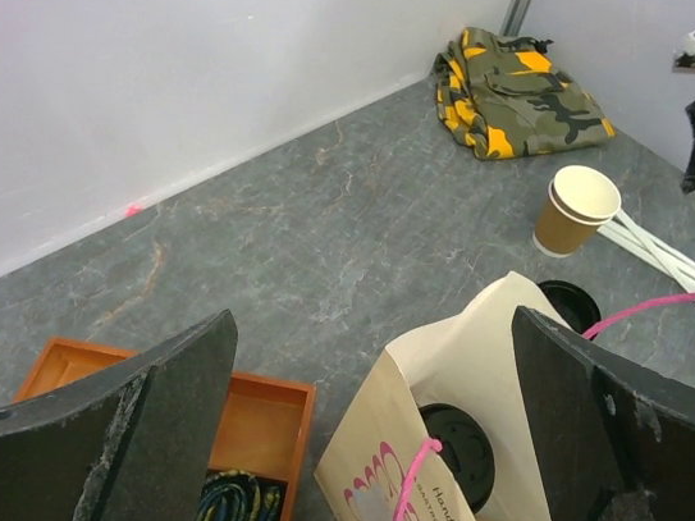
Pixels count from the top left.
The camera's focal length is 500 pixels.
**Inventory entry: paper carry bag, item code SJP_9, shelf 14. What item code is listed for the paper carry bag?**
SJP_9

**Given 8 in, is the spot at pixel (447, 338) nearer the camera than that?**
No

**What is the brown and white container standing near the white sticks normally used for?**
It is normally used for holding a drink, such as coffee.

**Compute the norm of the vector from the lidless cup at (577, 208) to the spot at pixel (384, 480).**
Approximately 16.9 in.

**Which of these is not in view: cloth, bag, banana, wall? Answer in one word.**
Banana

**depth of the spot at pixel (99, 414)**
Its depth is about 3.2 in.

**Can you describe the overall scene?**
A grey marbled surface meets pale walls, with folded camouflage fabric in the far corner and a paper cup beside some white sticks. In front are an open paper bag with pink handles and an orange-brown wooden tray holding a dark patterned bundle. Two dark gripper fingers reach in from the bottom of the view.

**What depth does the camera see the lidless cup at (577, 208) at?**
Depth: 23.5 in.

